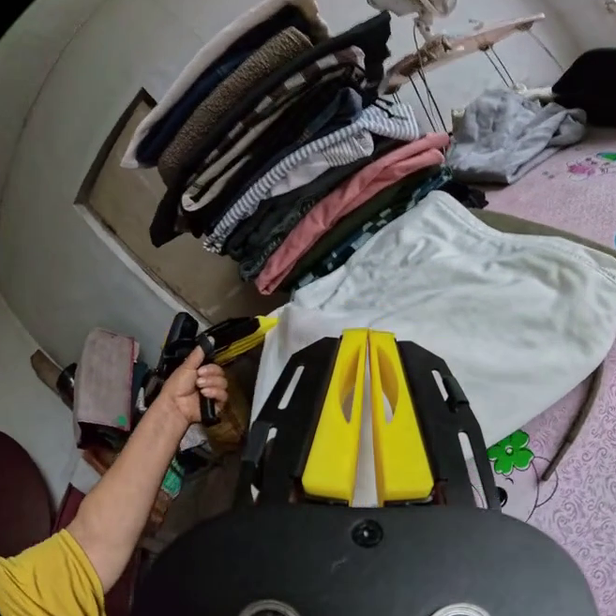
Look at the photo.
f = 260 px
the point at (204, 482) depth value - 2.218 m
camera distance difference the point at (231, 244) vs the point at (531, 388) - 0.360 m
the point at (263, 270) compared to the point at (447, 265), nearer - the point at (447, 265)
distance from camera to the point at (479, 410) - 0.147 m
